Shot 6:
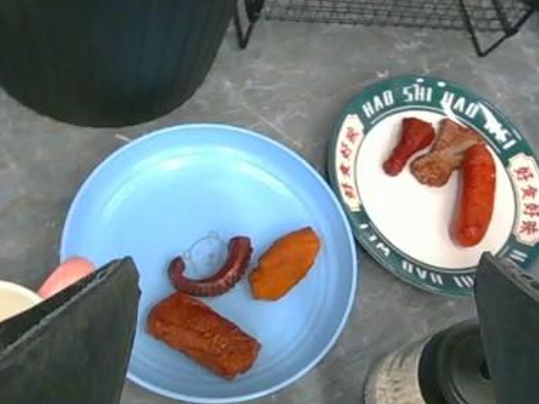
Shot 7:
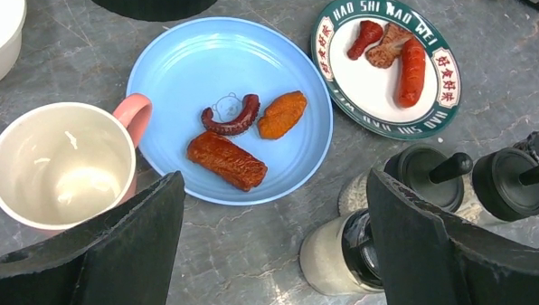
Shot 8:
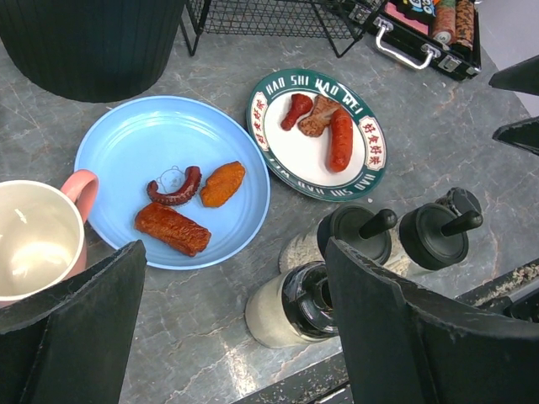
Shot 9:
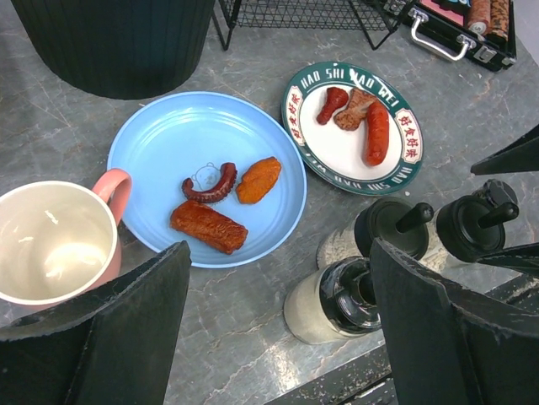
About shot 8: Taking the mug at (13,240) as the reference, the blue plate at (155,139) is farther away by 121 millimeters.
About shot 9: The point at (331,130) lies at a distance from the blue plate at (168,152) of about 205 millimeters.
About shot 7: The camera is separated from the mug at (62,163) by 303 millimeters.
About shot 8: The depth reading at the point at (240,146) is 424 millimeters.
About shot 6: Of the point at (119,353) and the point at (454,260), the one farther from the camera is the point at (454,260).
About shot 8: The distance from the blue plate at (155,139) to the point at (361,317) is 343 millimeters.
